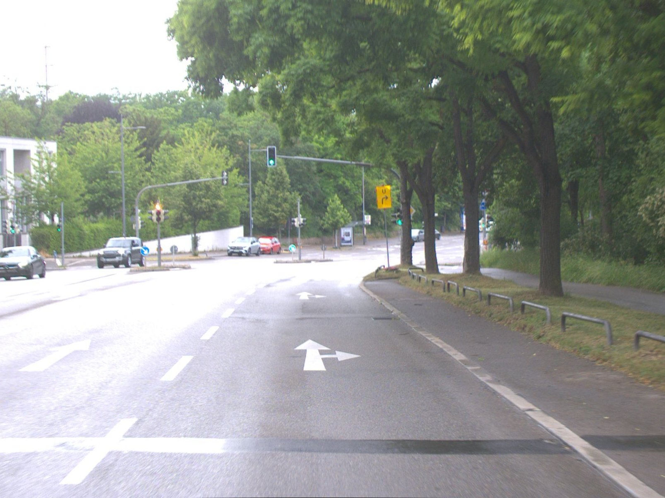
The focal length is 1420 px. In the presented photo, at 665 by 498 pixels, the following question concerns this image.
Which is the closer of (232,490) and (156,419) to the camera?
(232,490)

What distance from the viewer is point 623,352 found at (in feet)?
54.4

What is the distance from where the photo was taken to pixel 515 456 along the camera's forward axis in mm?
10471

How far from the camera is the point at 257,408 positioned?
1335 cm

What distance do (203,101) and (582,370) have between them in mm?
15338

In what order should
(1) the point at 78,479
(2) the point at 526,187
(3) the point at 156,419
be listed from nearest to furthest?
(1) the point at 78,479, (3) the point at 156,419, (2) the point at 526,187

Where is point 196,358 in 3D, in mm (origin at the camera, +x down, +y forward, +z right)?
(1429, 18593, -1777)

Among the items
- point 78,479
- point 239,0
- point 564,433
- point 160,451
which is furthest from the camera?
point 239,0

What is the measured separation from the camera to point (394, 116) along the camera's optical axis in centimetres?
3969

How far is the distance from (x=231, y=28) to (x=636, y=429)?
41.4 ft

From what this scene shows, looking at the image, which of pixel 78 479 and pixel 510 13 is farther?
pixel 510 13

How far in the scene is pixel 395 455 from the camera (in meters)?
10.3

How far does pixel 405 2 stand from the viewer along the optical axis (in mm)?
14195

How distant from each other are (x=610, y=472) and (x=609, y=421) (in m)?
2.47

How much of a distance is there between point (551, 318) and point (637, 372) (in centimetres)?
845

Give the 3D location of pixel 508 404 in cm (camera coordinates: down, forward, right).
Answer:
(147, 1358, 167)

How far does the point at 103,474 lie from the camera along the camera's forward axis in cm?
936

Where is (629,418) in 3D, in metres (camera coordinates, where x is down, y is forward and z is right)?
(1.44, 12.15, 2.52)

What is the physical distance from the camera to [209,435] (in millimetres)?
11290

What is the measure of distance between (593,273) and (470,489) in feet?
118

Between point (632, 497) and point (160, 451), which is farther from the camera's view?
point (160, 451)

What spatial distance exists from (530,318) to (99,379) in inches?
407

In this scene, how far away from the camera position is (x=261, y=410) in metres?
13.2
